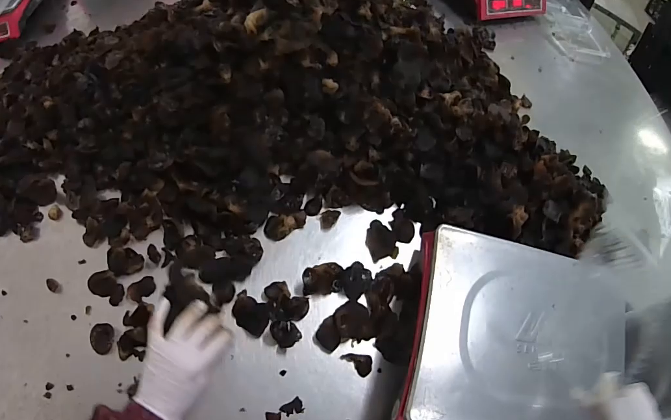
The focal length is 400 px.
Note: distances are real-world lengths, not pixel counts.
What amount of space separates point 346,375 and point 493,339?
0.601ft

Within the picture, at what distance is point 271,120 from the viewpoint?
578 millimetres

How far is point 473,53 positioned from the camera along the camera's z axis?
2.489ft

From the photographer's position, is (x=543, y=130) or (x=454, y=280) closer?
(x=454, y=280)

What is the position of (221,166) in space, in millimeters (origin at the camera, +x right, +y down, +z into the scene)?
(-158, -61, 541)

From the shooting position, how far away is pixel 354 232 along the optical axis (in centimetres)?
56.2

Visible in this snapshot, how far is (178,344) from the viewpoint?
402mm

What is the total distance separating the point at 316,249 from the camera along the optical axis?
1.775 feet

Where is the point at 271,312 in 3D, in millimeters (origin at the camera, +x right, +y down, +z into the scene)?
(-75, 125, 470)

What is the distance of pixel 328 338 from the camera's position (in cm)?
47.3

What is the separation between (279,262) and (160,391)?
22.9 centimetres

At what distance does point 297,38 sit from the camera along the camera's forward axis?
1.642 feet

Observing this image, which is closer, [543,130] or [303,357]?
[303,357]

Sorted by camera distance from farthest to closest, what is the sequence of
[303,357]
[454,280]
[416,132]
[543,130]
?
[543,130], [416,132], [303,357], [454,280]

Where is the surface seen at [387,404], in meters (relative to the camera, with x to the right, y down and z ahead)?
(0.072, 0.236, 0.447)

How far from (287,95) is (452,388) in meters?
0.44

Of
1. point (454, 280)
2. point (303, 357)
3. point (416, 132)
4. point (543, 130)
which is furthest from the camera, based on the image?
point (543, 130)

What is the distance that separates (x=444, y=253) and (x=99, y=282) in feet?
1.46

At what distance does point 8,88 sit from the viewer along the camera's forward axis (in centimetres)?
55.6

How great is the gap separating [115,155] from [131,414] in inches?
15.27

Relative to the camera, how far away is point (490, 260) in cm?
43.7

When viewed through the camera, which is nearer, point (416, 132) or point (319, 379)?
point (319, 379)

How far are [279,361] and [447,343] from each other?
0.20 meters
